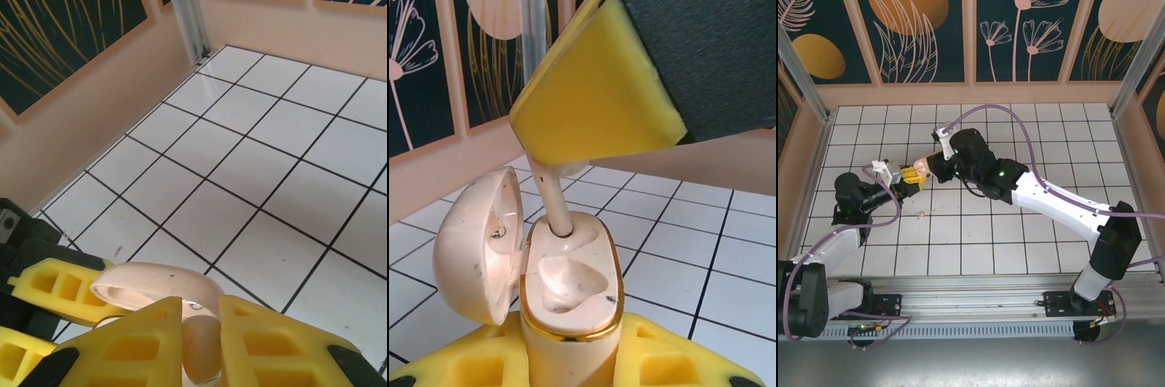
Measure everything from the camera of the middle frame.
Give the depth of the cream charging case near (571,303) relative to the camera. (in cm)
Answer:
Close to 7.8 cm.
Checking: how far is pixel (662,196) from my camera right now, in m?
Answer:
Looks like 0.714 m.
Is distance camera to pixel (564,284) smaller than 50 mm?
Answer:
No
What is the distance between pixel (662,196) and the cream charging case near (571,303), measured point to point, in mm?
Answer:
Estimated: 655 mm.
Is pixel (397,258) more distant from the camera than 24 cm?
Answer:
Yes
